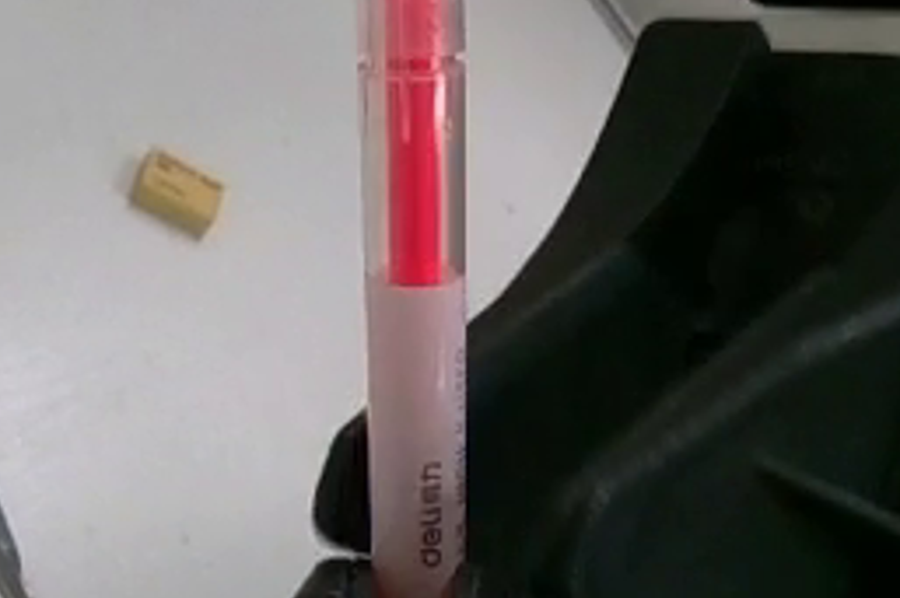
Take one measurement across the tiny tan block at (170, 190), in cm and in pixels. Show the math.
Actual size: about 3.3 cm
Edge pixels: (136, 173), (214, 212)
Apparent size = sqrt((214 - 136)^2 + (212 - 173)^2) = 87 px
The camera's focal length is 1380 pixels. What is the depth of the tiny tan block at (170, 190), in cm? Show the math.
Distance from the camera = focal length * actual size / apparent size = 1380 * 3.3 / 87 = 52.3 cm
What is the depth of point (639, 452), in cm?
13.8
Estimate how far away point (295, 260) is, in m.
0.572
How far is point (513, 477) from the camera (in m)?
0.179
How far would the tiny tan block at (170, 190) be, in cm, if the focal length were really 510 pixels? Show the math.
Distance from the camera = focal length * actual size / apparent size = 510 * 3.3 / 87 = 19.3 cm
